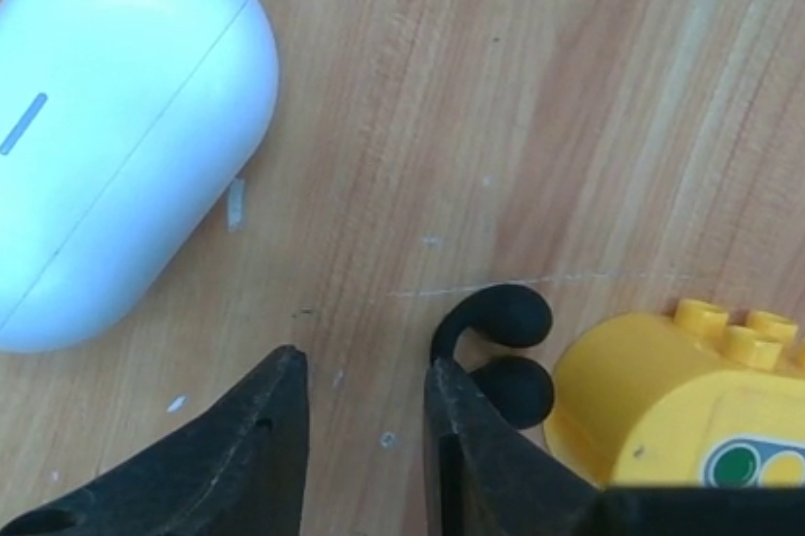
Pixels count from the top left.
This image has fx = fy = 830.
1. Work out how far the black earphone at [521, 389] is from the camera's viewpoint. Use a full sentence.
The camera's distance to the black earphone at [521, 389] comes out to 15.1cm.
